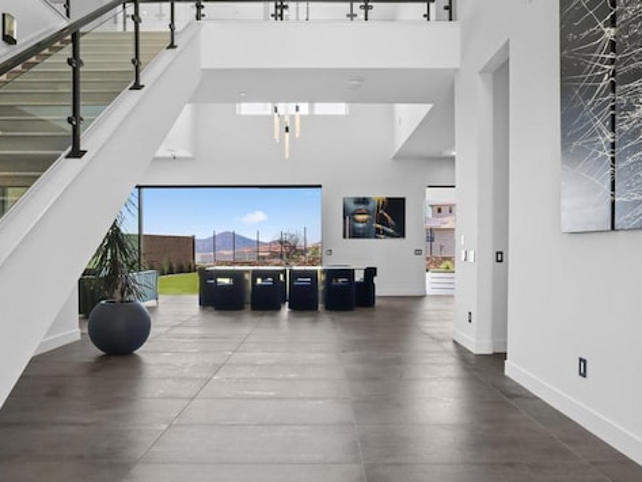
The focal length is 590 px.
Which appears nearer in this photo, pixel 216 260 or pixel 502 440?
pixel 502 440

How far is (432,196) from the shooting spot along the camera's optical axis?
23.3m

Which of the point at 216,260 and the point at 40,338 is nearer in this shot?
the point at 40,338

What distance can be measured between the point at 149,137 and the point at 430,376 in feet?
11.3

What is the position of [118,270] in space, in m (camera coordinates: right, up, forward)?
(-2.22, -0.33, 6.36)

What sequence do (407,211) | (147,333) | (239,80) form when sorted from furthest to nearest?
1. (407,211)
2. (239,80)
3. (147,333)

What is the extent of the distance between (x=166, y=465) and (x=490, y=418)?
2.23 m

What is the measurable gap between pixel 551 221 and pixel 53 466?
3.70 meters

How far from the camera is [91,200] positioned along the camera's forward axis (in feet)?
12.9

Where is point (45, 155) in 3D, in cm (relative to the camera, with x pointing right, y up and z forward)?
(-170, 53, 357)

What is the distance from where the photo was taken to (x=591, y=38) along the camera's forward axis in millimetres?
3774

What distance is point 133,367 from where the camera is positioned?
5.83m

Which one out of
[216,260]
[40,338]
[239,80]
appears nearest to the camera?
[40,338]

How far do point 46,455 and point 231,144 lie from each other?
1224cm

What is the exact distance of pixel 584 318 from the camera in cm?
390

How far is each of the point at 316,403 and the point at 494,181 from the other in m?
3.56

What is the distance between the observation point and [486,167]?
6.66m

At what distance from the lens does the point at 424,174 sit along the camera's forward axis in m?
15.1

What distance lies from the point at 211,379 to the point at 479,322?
122 inches

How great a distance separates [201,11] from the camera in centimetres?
804

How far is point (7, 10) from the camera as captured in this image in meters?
6.25

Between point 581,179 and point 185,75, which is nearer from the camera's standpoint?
point 581,179

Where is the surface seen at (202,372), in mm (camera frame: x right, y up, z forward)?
(-1144, -1275, 5617)
